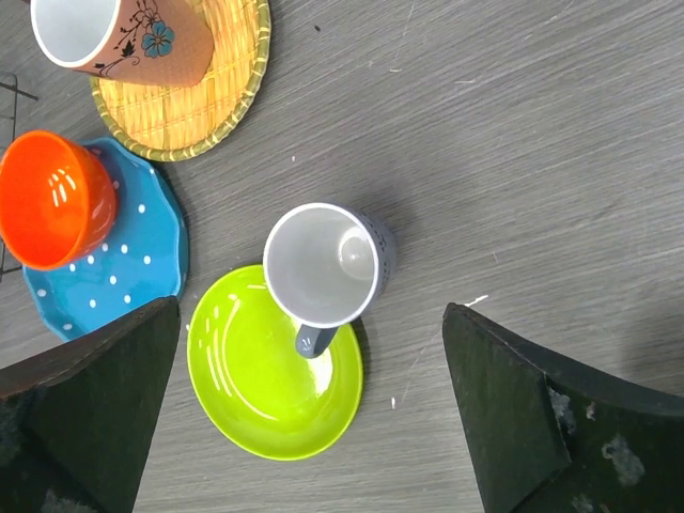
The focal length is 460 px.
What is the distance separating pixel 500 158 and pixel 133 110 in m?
0.296

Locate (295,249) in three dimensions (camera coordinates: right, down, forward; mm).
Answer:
(-28, -4, 277)

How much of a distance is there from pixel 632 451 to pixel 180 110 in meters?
0.378

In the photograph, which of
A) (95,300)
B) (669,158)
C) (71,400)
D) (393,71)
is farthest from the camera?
(95,300)

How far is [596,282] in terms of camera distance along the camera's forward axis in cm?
28.6

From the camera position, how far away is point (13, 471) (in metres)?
0.067

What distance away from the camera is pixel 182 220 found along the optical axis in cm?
37.1

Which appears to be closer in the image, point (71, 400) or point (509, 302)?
point (71, 400)

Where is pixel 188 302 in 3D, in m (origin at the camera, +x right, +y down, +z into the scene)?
(-0.133, 0.040, 0.394)

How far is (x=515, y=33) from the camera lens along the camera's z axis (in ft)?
0.955

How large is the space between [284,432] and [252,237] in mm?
156

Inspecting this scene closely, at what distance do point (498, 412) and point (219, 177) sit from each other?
316mm

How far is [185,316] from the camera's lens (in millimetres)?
395

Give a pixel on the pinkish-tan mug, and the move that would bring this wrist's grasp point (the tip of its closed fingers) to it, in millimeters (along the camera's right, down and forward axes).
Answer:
(165, 48), offset (-106, -156, 151)

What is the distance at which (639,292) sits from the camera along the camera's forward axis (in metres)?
0.278

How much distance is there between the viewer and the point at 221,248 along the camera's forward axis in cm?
37.8

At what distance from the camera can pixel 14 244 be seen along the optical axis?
14.51 inches

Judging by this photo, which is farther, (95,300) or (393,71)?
(95,300)
